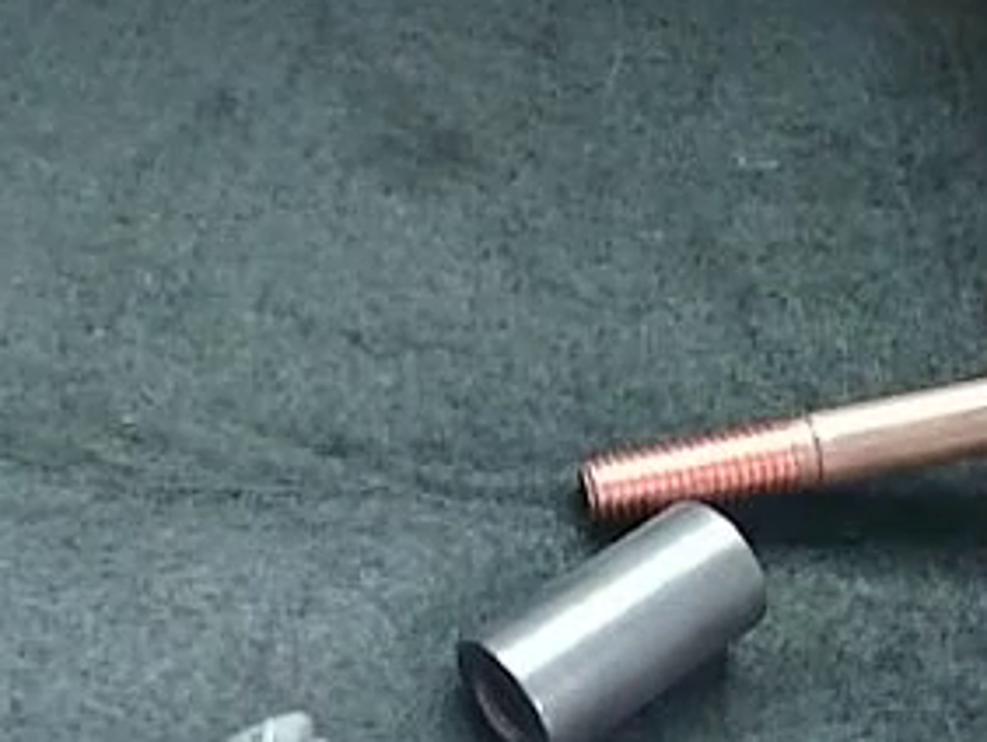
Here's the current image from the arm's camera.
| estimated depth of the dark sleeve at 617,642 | 176 mm |
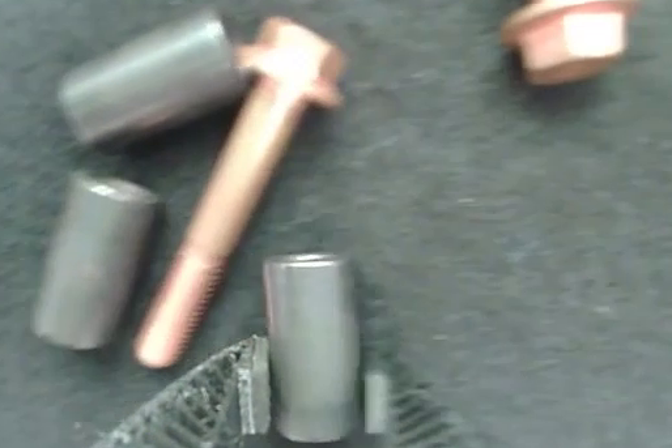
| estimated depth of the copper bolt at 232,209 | 127 mm |
